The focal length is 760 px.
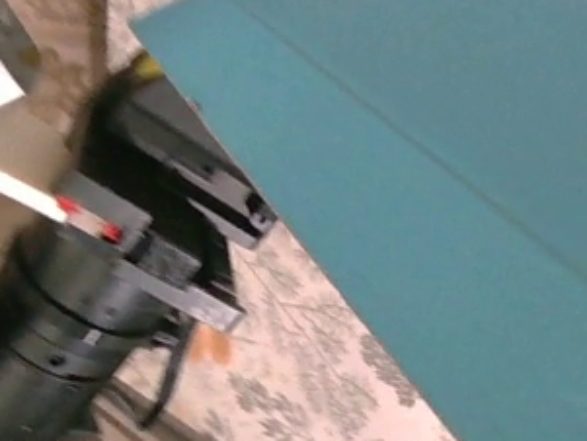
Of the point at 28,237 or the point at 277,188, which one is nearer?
the point at 277,188

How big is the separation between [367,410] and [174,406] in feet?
0.728

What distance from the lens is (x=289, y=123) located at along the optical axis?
160 millimetres

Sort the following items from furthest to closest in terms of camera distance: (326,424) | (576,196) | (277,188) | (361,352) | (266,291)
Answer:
(266,291) → (326,424) → (361,352) → (277,188) → (576,196)

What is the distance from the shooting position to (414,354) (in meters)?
0.105

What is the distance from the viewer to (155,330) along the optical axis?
27.0 centimetres

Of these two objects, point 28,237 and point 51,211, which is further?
point 28,237

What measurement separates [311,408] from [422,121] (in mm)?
309

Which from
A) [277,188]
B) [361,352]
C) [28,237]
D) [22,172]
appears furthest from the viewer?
[361,352]

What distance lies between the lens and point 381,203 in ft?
0.436

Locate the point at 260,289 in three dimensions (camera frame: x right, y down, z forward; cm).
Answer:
(-1.9, 4.3, 46.9)

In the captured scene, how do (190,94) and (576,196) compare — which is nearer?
(576,196)

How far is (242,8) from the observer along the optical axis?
21.0 cm

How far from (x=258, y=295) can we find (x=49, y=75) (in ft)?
1.107

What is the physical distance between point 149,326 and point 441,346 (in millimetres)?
175

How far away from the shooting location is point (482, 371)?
0.100 metres

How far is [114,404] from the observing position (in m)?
0.662

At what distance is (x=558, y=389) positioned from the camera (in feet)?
0.309

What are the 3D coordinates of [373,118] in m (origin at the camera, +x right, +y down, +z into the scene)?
(0.016, -0.020, 0.154)

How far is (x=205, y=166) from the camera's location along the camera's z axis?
236 millimetres

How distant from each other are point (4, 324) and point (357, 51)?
15.8cm

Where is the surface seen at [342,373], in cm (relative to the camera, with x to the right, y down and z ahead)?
(2.7, 8.3, 40.7)
